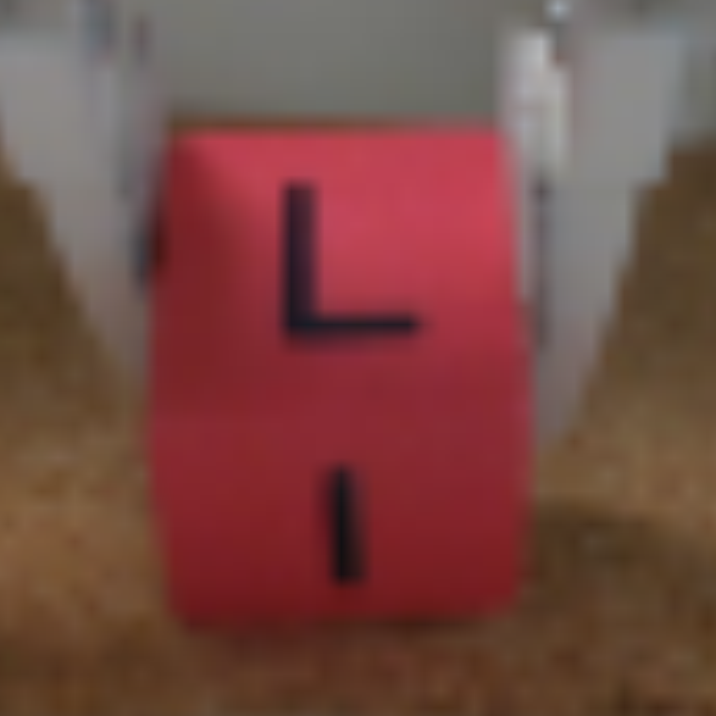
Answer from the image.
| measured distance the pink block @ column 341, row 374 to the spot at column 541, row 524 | 4.4 centimeters |
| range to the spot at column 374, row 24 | 42.2 centimeters |
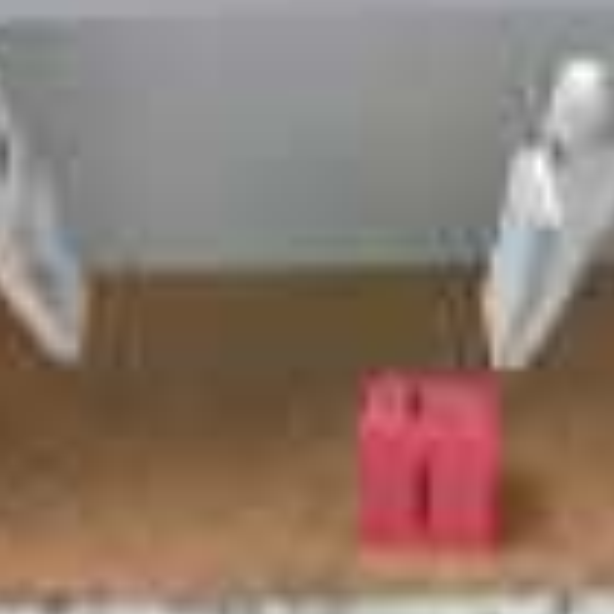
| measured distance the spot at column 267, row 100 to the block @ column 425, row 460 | 28.1 centimeters |
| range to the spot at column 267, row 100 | 46.4 centimeters |
